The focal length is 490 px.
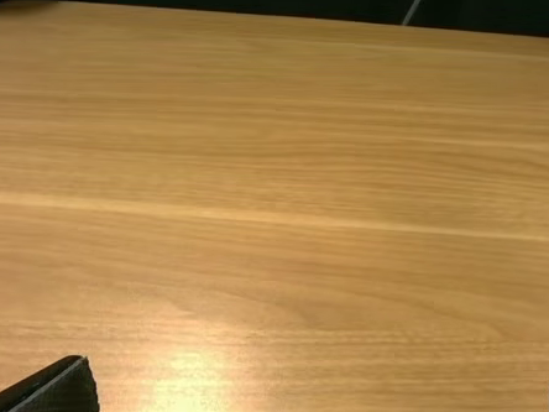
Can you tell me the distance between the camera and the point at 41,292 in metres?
0.271

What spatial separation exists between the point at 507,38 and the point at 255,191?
1.302ft

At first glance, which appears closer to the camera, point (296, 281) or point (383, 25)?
point (296, 281)

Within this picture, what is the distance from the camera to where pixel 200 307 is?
0.262 m

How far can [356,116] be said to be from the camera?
1.344ft

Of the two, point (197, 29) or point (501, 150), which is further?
point (197, 29)

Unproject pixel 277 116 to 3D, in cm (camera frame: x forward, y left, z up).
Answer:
(40.9, -0.3, 7.4)

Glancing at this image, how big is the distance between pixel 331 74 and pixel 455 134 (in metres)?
0.140

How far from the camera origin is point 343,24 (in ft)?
1.862

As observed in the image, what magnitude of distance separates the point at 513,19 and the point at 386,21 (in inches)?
6.16

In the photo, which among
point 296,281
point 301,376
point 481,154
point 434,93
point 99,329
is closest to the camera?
point 301,376

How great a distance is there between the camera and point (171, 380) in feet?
0.753

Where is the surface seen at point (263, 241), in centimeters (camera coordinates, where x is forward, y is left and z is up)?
(29.9, 0.6, -2.2)

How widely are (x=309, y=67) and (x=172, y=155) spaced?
7.35 inches

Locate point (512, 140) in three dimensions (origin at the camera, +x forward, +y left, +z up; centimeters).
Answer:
(38.4, -19.6, 5.4)

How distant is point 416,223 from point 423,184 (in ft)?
0.138

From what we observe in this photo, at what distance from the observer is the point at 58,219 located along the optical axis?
0.315m

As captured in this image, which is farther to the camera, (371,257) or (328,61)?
(328,61)

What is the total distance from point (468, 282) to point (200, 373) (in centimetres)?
15.6

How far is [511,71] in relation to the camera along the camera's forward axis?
481 mm

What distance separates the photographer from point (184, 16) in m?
0.578

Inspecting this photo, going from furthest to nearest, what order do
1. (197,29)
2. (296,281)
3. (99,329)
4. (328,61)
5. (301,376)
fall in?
(197,29), (328,61), (296,281), (99,329), (301,376)

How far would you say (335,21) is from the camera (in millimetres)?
574
